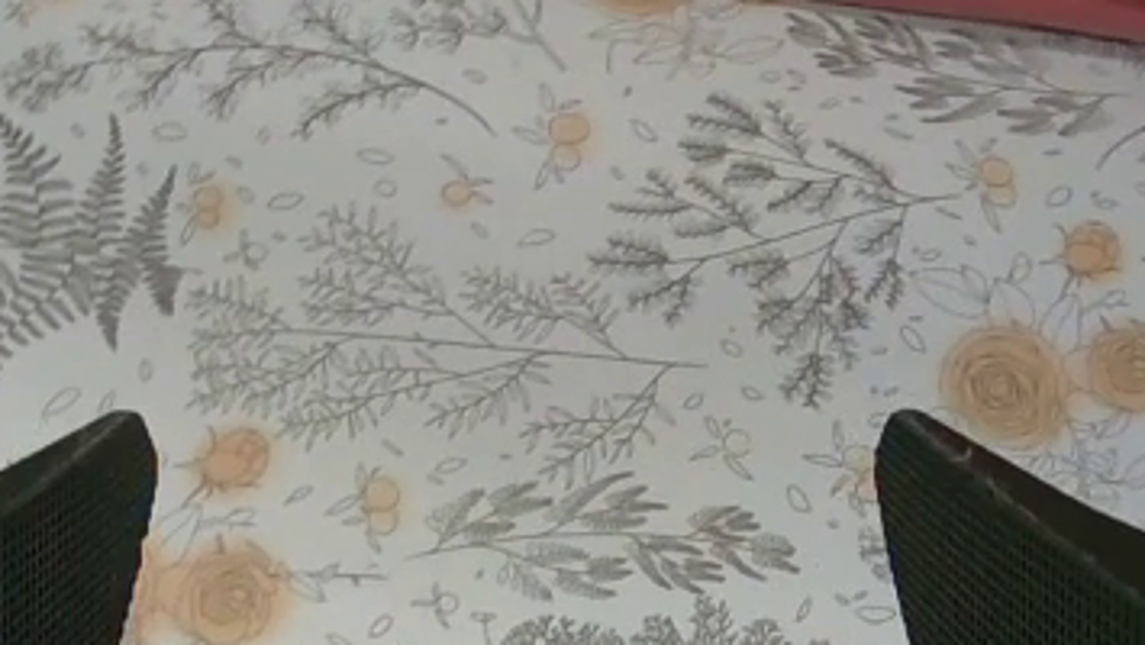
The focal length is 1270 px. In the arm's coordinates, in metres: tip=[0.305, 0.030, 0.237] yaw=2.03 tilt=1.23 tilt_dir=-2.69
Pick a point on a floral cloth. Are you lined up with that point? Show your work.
Floral cloth: pixel (30, 8)
Going straight down, the gripper lands at: (507, 620)
Error right in the image ≈ -0.159 m
Error up in the image ≈ 0.196 m
Image right, in the arm's axes = (cos(yaw), sin(yaw)) = (cos(2.03), sin(2.03)) = (-0.443, 0.896)
Image up, in the arm's axes = (-sin(yaw), cos(yaw)) = (-0.896, -0.443)
Move = error right × image right + error up × image up = -0.159 × (-0.443, 0.896) + 0.196 × (-0.896, -0.443) = (-0.105, -0.229) m
Goal = tip + move = (0.305, 0.030) + (-0.105, -0.229) = (0.200, -0.199) m
Length of the move = √((-0.105)² + (-0.229)²) = 0.252 m
Lined up (within 0.02 m)? 0.252 ≥ 0.02, so no
